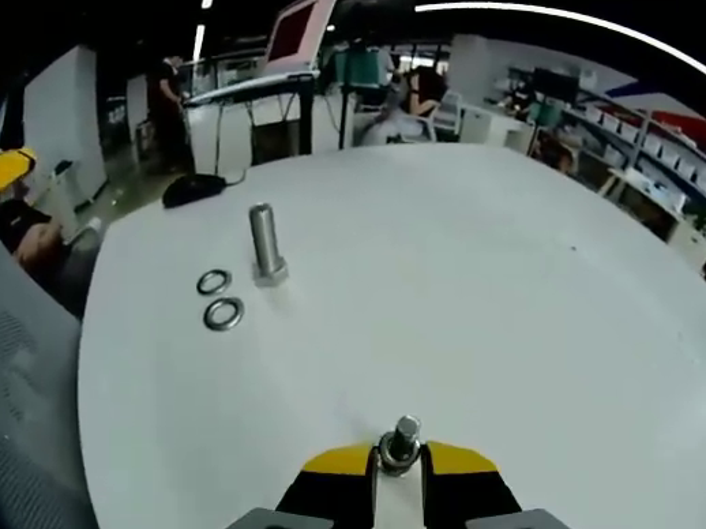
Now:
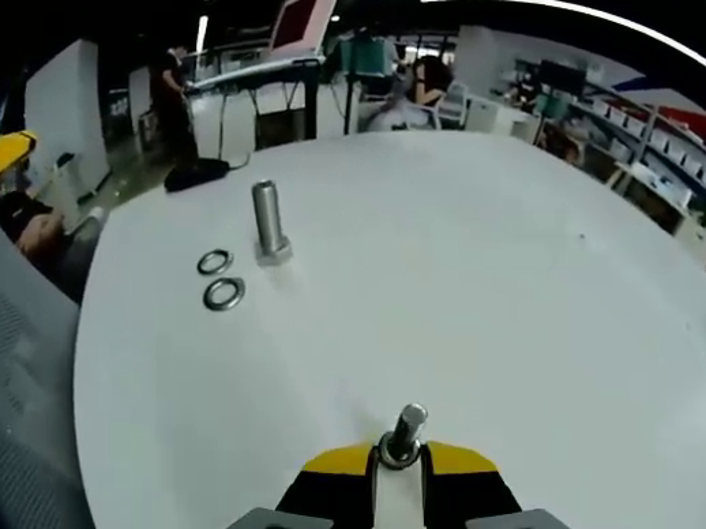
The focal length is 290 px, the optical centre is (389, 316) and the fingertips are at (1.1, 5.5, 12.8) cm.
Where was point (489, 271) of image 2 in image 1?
[483, 289]
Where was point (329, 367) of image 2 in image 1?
[326, 383]
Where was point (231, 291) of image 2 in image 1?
[231, 311]
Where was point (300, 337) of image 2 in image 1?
[298, 356]
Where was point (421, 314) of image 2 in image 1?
[415, 330]
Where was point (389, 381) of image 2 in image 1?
[384, 393]
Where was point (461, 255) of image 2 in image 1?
[455, 273]
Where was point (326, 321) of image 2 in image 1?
[322, 340]
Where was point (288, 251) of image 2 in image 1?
[284, 272]
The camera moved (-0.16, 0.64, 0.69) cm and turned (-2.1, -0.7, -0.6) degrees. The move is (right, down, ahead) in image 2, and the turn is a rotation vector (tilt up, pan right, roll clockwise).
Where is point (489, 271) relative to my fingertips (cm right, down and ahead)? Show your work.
Match in image 1: (483, 289)
Lens distortion: small
With the camera's turn undone = (483, 289) rotated by (2.1, 0.7, 0.6) degrees = (488, 279)
Shift in y = 279 − 271 = 8 px, too small to triangulate
Depth by eye ≈ 24.9 cm
Right of the camera ≈ 9.1 cm
Down from the camera ≈ -4.1 cm
Offset = (right, down, depth) − fingertips = (9.1, -4.1, 24.9) − (1.1, 5.5, 12.8) = (8.0, -9.6, 12.1) cm
Would the fingertips close on that exact spot? no
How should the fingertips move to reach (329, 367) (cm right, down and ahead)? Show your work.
Match in image 1: (326, 383)
Lens distortion: small
With the camera's turn undone = (326, 383) rotated by (2.1, 0.7, 0.6) degrees = (330, 371)
Shift in y = 371 − 367 = 4 px, too small to triangulate
Depth by eye ≈ 16.8 cm
Right of the camera = (x − centre x) × depth / focal length = (329 − 389) × 16.8 / 290 = -3.5 cm
Down from the camera = (y − centre y) × depth / focal length = (367 − 316) × 16.8 / 290 = 3.0 cm
Offset = (right, down, depth) − fingertips = (-3.5, 3.0, 16.8) − (1.1, 5.5, 12.8) = (-4.6, -2.5, 4.0) cm
Would the fingertips close on that exact spot? no
